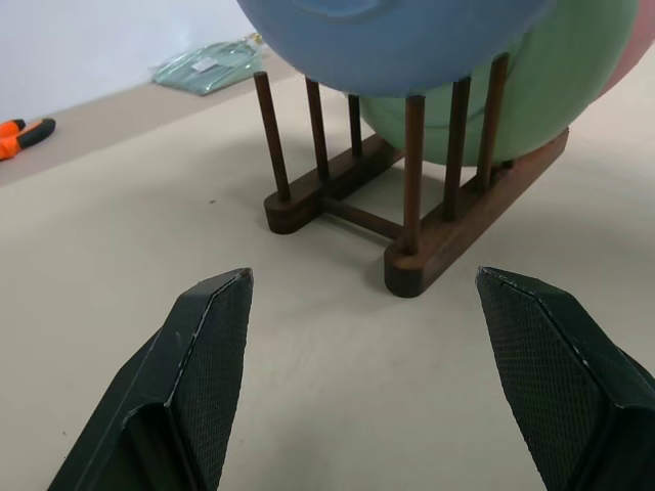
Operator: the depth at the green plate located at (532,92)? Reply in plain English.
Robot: I'd estimate 8.1 in.
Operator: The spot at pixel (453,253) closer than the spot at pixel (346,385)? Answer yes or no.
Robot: no
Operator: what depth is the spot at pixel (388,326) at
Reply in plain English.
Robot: Estimated at 7.3 in.
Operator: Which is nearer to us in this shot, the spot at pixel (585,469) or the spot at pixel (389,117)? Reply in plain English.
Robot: The spot at pixel (585,469), by the look of it.
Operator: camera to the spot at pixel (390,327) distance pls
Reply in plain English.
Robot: 7.3 in.
